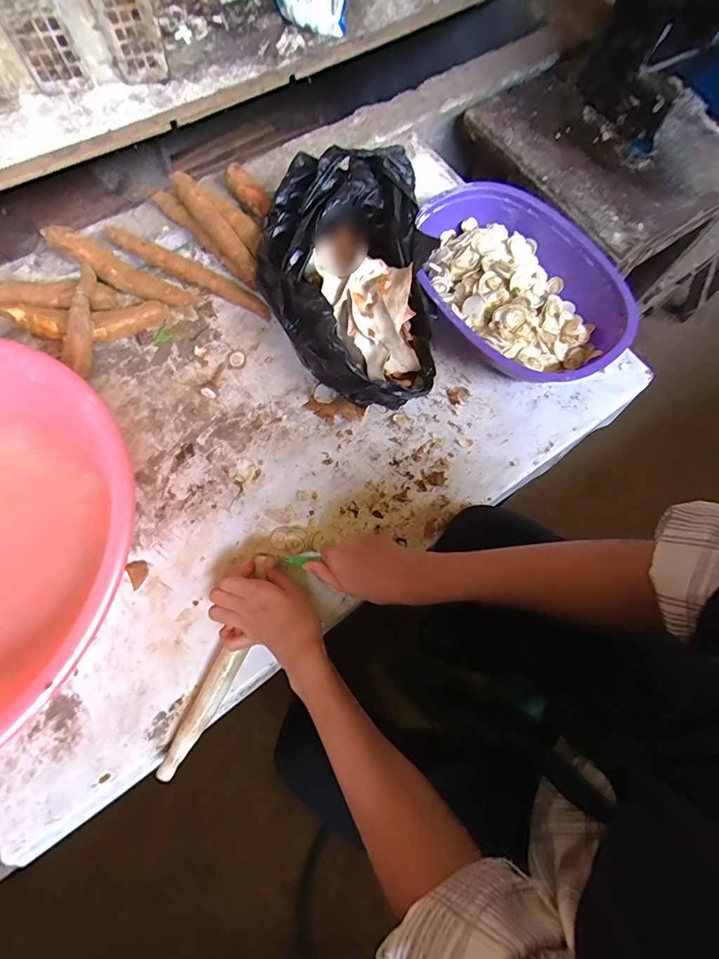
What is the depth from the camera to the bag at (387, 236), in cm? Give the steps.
Edge pixels: (354, 148), (354, 406)
True size across the view ≈ 31.6 cm
Size in pixels = 406 - 148 = 258 px
Focal length ≈ 440 px
Distance = focal length · true size / size in pixels = 440 · 31.6 / 258 = 53.9 cm
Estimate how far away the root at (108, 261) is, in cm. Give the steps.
Edge pixels: (41, 230), (185, 307)
True size across the view ≈ 21.5 cm
Size in pixels = √((185 - 41)² + (307 - 230)²) = 163 px
Distance = focal length · true size / size in pixels = 440 · 21.5 / 163 = 58.0 cm
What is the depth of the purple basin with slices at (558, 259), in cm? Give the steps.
Edge pixels: (434, 196), (605, 368)
True size across the view ≈ 31.4 cm
Size in pixels = √((605 - 434)² + (368 - 196)²) = 243 px
Distance = focal length · true size / size in pixels = 440 · 31.4 / 243 = 56.9 cm
